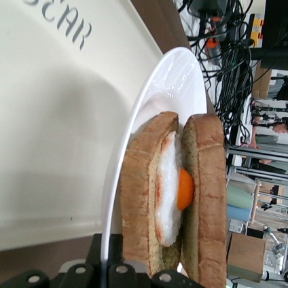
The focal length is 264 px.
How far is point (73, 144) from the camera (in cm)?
26.2
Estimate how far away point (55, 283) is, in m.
0.115
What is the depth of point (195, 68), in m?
0.226
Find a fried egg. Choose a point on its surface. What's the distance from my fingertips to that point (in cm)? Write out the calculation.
Where the fingertips would meet: pixel (107, 249), depth ≈ 16.4 cm
Fried egg: pixel (175, 193), depth ≈ 19.2 cm
Forward = object depth − fingertip depth = 19.2 − 16.4 = 2.8 cm
Right of the fingertips ≈ 4.8 cm
Down from the fingertips ≈ -3.1 cm
Straight-line distance = √(forward² + right² + down²) = √(2.8² + 4.8² + (-3.1)²) = 6.4 cm
